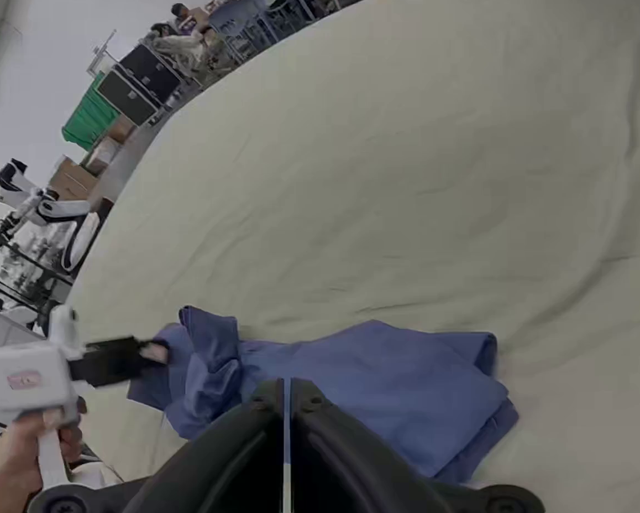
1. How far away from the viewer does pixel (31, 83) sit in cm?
Approximately 548.7 cm.
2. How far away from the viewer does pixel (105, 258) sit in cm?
Approximately 86.7 cm.
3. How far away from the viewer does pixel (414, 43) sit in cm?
Approximately 54.2 cm.
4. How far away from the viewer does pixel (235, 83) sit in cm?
Approximately 109.6 cm.
